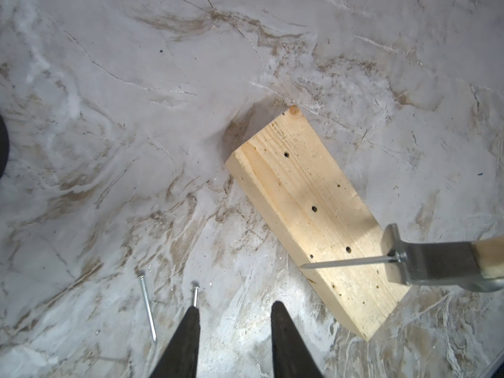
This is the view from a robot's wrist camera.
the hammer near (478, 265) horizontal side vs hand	right
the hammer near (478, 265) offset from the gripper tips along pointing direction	2.8 cm
